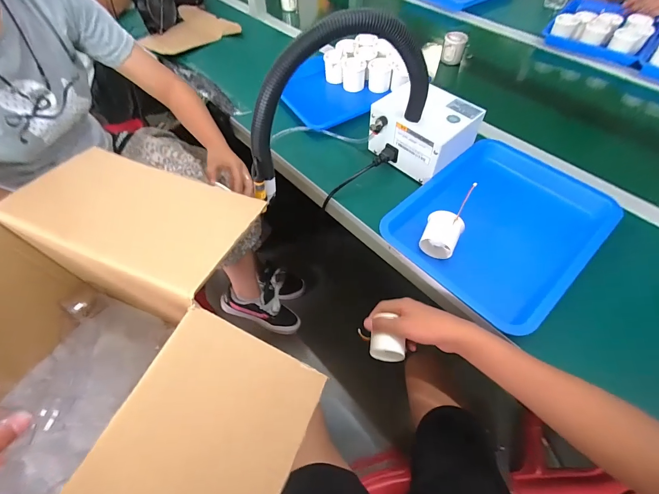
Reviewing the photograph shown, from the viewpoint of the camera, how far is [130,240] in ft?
1.429

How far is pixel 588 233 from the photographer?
1.705 ft

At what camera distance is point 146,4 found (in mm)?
937

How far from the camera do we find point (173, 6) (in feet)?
3.273

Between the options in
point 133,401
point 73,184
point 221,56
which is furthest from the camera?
point 221,56

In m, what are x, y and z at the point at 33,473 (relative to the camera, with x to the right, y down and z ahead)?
(-0.458, 0.350, 0.501)

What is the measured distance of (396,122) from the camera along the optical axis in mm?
580

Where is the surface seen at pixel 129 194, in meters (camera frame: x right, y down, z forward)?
(-0.303, -0.079, 0.490)

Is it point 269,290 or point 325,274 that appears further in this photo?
point 325,274

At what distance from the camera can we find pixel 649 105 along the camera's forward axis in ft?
2.919

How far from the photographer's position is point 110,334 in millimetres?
606

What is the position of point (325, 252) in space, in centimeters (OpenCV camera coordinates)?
(-1.8, 2.4, 133.4)

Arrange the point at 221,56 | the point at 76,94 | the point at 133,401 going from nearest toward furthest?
the point at 133,401 → the point at 76,94 → the point at 221,56

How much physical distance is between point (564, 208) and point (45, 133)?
0.978m

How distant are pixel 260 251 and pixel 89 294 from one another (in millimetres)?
747

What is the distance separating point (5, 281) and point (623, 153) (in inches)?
57.23

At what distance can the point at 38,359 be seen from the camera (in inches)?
22.21

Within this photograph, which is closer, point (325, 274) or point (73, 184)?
point (73, 184)

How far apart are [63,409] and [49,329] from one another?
139 millimetres

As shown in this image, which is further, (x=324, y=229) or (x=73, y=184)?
(x=324, y=229)

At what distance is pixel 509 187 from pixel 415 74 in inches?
11.44

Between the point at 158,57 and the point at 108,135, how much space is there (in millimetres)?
260

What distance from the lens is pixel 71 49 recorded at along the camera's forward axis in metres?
0.624
